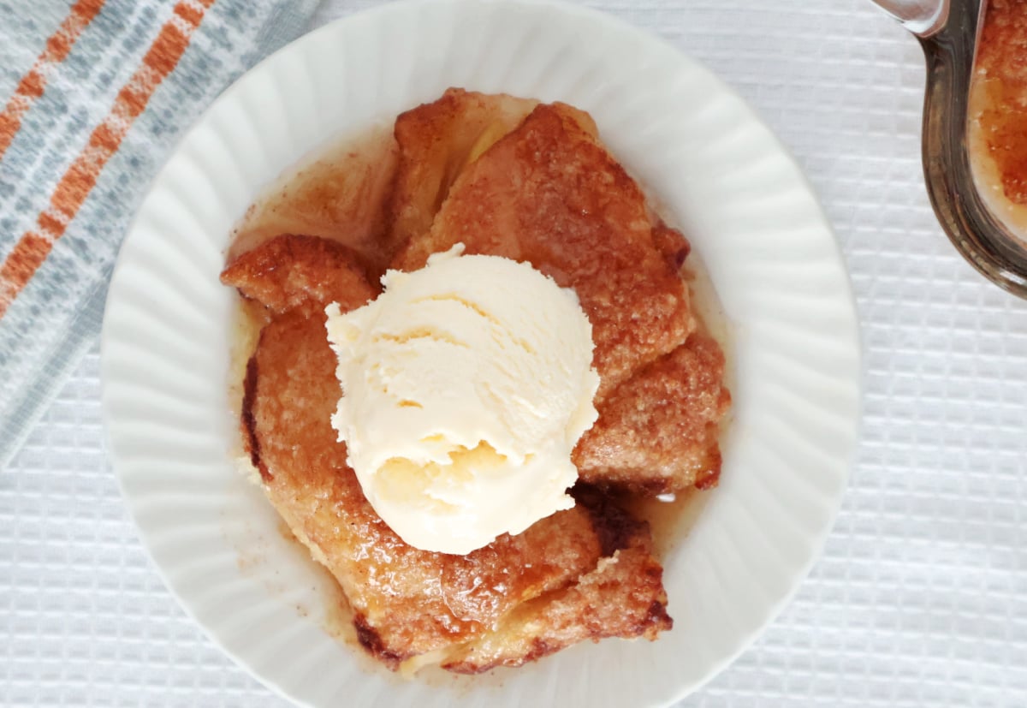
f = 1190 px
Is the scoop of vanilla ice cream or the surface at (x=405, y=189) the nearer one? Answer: The scoop of vanilla ice cream.
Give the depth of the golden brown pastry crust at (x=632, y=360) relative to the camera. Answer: 11.4 inches.
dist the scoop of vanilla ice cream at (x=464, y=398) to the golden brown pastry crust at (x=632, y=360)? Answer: 2.1 inches.
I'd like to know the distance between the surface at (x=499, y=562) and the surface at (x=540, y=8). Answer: 5.3 inches.
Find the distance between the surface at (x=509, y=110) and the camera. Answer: 12.1 inches.
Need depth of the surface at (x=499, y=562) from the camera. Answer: 11.4 inches.
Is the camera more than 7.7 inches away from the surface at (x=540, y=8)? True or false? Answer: True.
